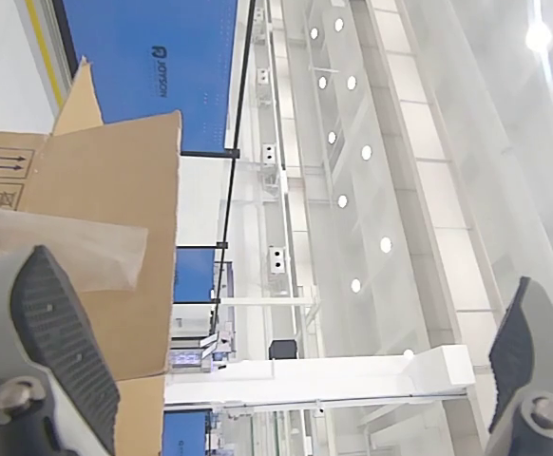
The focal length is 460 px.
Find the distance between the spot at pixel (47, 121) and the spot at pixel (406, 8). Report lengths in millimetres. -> approx 4993 mm
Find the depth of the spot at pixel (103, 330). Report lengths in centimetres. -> Roughly 29 cm.
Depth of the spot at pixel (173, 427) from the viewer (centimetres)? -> Around 616 cm.
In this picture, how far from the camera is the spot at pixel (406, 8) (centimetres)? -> About 601 cm from the camera.
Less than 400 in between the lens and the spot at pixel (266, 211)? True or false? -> True
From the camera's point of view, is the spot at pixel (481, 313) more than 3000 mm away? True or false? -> True
